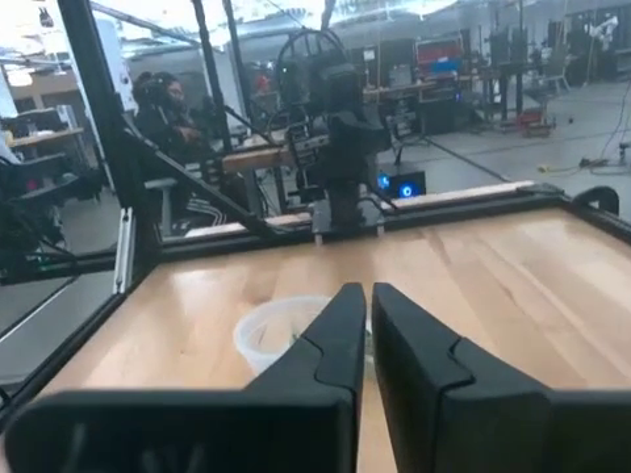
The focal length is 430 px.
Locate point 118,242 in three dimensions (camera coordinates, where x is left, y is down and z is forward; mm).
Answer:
(321, 10, 707)

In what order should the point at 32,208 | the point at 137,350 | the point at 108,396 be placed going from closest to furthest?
the point at 108,396
the point at 137,350
the point at 32,208

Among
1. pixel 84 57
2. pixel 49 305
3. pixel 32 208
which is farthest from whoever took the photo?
pixel 49 305

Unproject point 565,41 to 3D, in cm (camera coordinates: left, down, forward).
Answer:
(-270.4, -210.6, 447.9)

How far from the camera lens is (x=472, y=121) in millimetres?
4998

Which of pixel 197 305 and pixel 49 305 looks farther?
pixel 49 305

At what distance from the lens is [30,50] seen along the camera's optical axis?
13.724ft

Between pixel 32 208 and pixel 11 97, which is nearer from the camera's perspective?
pixel 32 208

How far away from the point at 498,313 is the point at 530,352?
2.91 inches

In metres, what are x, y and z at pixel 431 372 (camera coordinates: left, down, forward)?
(-0.018, 0.021, 0.065)

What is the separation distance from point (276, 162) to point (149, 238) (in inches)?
47.60

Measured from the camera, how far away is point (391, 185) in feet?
9.104

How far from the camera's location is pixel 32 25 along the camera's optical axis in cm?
415.2

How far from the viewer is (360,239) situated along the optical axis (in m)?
0.720

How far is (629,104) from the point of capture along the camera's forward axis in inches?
169.11

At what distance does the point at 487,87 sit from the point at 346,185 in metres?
4.839

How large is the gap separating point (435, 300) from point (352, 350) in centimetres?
45.1

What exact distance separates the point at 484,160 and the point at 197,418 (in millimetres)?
4323

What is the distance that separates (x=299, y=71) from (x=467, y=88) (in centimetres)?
484.2

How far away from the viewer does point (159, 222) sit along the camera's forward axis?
77.1 centimetres

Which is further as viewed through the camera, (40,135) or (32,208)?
(40,135)

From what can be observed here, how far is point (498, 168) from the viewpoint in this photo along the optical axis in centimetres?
365.8

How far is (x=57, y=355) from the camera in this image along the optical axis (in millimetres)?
505
